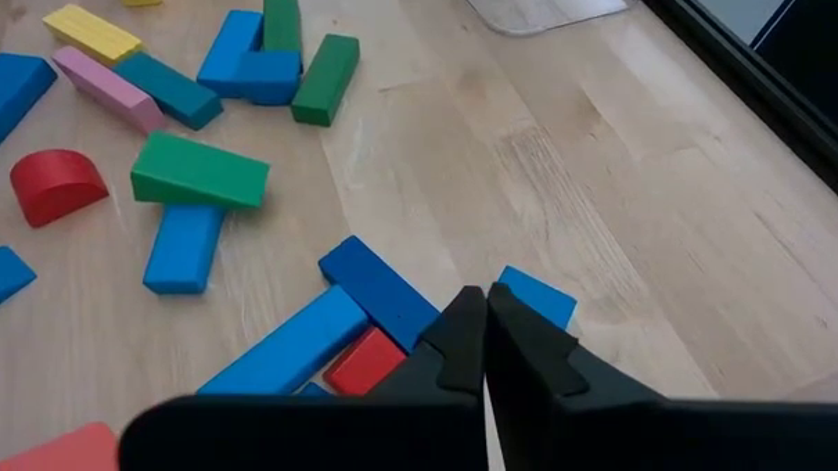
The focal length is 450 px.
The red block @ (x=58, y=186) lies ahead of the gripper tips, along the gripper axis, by 12.6 cm.
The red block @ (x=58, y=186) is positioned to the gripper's left.
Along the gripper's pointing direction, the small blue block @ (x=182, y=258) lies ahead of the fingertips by 10.3 cm.
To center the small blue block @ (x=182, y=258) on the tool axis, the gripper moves 14.0 cm to the left and 3.6 cm down.
